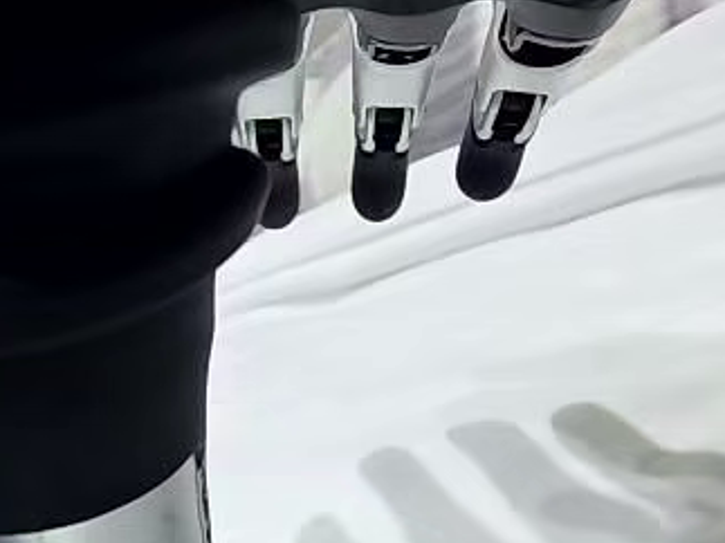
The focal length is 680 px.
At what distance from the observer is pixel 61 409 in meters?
0.056

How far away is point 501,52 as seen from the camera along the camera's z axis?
14.5 cm

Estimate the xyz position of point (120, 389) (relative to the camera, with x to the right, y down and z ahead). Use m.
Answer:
(-0.022, 0.011, 0.058)

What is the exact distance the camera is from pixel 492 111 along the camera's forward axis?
0.530 ft

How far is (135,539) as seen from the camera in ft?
0.206

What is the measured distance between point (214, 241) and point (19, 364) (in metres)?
0.020

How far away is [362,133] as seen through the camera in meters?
0.182

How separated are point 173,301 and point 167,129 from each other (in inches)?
0.58

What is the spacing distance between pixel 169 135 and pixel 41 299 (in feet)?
0.054

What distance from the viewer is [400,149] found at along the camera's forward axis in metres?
0.184

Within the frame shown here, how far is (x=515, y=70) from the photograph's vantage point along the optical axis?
0.482 feet

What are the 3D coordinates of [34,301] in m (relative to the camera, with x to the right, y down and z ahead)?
(-0.026, 0.002, 0.051)

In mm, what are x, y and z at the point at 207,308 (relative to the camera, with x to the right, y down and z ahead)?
(-15, 4, 66)

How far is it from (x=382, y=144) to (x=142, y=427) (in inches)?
5.20

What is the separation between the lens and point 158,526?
6.5 cm

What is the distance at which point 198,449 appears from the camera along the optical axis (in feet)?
0.230
